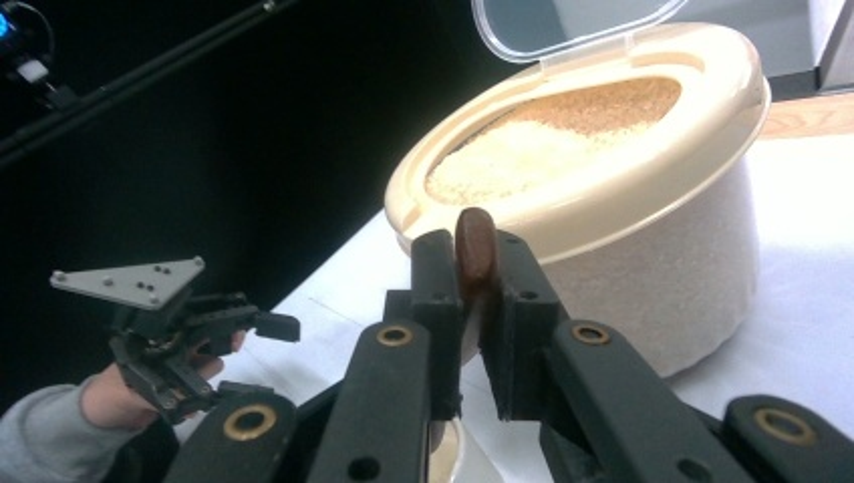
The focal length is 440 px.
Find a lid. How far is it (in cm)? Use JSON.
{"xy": [532, 29], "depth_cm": 29.4}
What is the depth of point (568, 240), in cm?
17.0
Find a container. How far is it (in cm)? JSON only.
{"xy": [657, 216], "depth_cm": 16.4}
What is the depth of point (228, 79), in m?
1.105
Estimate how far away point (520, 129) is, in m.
0.290
